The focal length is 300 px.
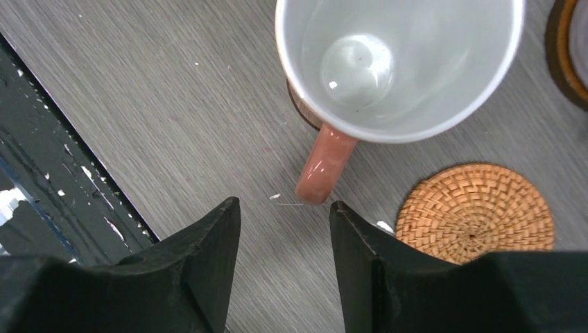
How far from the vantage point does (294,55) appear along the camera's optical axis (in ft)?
0.349

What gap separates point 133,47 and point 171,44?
29 mm

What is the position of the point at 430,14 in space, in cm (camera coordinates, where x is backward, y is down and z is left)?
(-13.0, -6.8, -6.1)

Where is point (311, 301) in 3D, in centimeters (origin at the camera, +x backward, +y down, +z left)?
(-23.1, 10.1, -1.6)

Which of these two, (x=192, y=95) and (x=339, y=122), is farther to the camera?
(x=192, y=95)

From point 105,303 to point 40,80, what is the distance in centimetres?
25.6

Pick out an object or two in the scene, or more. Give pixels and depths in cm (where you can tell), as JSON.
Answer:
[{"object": "pink cup", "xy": [398, 62]}, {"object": "metal rail", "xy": [42, 153], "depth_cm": 23.1}, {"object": "bare orange woven coaster", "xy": [474, 211], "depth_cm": 20.7}]

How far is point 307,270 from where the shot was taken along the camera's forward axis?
22.8 centimetres

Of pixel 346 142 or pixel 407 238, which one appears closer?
pixel 346 142

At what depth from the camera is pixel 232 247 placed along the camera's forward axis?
12.9cm

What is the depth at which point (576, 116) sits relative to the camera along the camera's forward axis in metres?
0.199

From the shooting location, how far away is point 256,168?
0.221 metres

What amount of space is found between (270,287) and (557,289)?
0.219 meters

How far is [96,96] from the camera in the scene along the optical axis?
0.223 metres

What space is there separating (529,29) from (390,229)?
161mm

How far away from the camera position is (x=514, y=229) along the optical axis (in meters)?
0.207

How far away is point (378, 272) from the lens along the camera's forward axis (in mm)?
67

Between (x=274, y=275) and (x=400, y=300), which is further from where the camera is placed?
(x=274, y=275)
